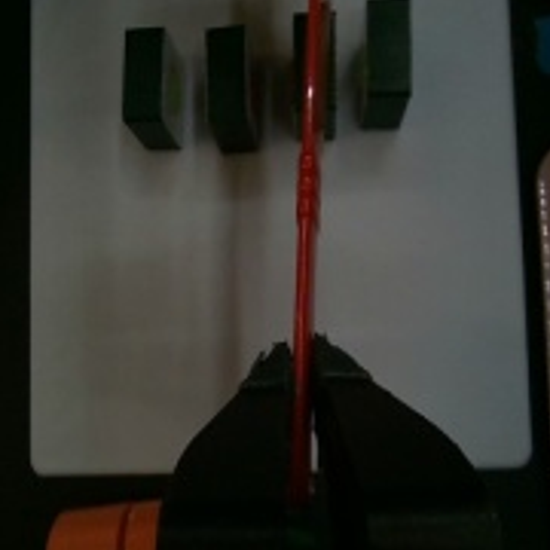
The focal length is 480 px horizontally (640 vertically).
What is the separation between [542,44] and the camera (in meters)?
0.27

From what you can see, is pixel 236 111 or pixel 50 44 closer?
pixel 236 111

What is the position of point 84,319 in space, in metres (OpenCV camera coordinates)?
(-0.111, 0.019, 0.277)

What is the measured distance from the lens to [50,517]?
0.867 feet

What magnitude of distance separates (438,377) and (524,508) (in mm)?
67

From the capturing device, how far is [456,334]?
0.848 ft

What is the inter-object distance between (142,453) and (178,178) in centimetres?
12.0

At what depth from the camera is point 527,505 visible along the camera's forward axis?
9.66 inches

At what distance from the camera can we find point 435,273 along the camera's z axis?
0.864 ft

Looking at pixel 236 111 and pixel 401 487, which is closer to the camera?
pixel 401 487

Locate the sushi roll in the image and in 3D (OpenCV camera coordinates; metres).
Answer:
(233, 80), at (-0.021, -0.073, 0.246)

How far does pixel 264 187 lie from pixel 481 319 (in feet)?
0.43

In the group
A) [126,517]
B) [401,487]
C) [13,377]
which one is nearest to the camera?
[401,487]

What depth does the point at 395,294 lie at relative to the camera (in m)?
0.26

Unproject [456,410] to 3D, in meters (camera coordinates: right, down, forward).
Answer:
(0.097, 0.054, 0.254)

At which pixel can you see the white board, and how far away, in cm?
(273, 294), 26.9 cm

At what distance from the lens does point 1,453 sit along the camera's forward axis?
271 millimetres

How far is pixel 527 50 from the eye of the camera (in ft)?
0.90

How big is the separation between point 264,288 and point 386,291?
2.65 inches
